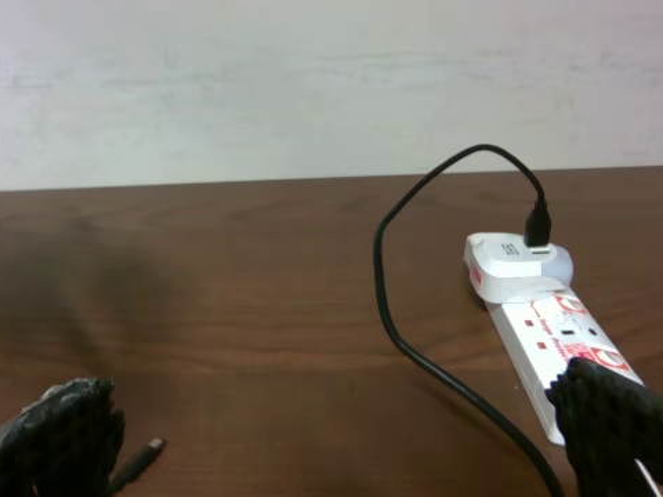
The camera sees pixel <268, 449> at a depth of 265 mm.
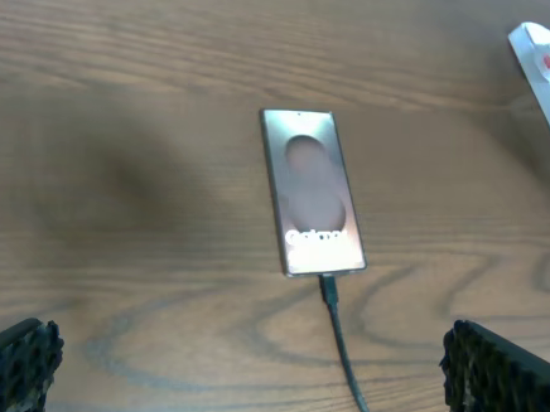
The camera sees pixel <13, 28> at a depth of 333 mm.
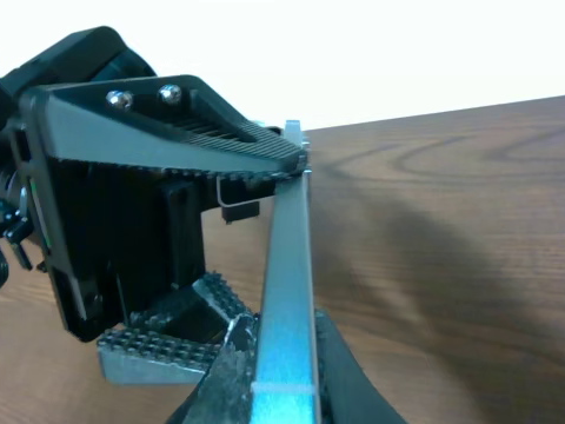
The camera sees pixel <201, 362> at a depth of 143 mm.
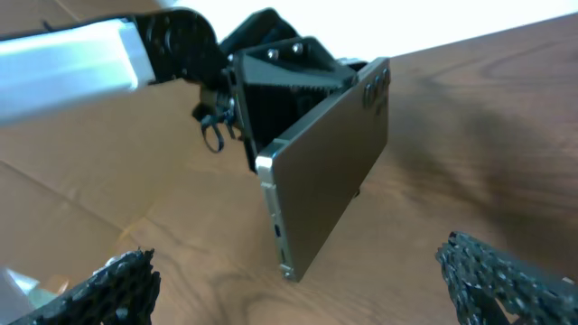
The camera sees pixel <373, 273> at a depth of 348 mm.
